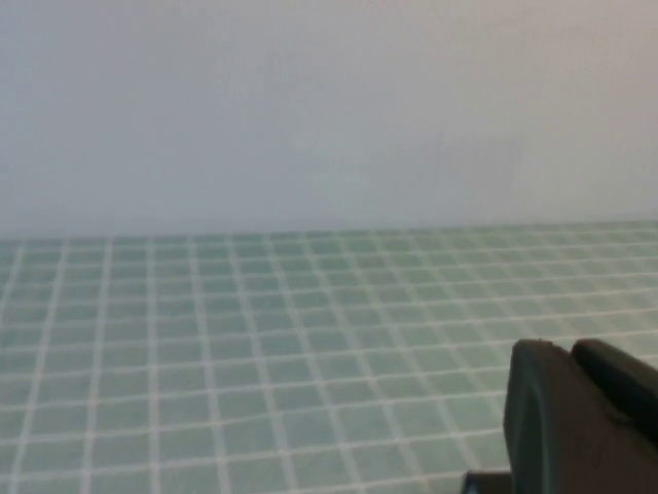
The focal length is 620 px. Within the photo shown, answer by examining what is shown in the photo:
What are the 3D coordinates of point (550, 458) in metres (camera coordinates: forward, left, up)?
(0.080, -0.029, -0.026)

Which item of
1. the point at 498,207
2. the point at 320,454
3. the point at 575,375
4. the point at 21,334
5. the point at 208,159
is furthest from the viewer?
the point at 498,207

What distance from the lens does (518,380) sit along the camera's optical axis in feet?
0.354

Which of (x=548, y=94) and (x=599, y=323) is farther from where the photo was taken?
(x=548, y=94)

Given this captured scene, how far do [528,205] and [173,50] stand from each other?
1.667 ft

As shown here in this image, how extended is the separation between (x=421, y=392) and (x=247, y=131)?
14.40 inches

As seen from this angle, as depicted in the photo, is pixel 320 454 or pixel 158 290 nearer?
pixel 320 454

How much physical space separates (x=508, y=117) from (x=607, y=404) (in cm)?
74.7

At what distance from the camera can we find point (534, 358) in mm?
107

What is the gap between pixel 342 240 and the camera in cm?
76.9

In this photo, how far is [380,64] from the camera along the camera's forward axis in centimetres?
71.3

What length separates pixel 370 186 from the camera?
31.29 inches

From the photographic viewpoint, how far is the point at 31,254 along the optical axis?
0.694m

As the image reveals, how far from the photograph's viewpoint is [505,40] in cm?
73.4

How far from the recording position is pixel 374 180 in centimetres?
79.2

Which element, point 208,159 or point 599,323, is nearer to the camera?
point 599,323

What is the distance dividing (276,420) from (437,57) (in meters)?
0.462

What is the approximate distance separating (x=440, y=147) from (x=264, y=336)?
1.169 feet

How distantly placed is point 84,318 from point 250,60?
1.050 feet

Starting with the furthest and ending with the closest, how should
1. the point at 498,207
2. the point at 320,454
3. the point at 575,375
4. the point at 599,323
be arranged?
the point at 498,207 > the point at 599,323 > the point at 320,454 > the point at 575,375

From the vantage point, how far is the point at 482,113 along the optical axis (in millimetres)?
777

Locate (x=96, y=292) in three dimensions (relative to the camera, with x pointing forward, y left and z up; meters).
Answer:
(0.636, 0.234, -0.038)

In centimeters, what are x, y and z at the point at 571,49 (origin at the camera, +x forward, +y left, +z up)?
(75.9, -29.7, 24.9)
